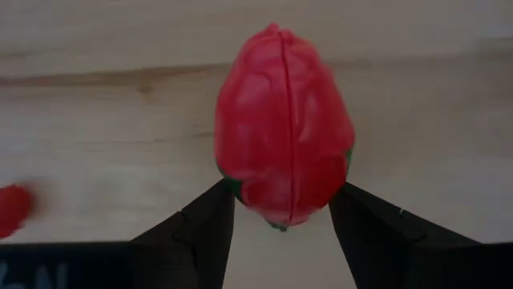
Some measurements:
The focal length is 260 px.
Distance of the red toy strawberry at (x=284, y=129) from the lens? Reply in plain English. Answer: The camera sees the red toy strawberry at (x=284, y=129) at a depth of 8 cm.
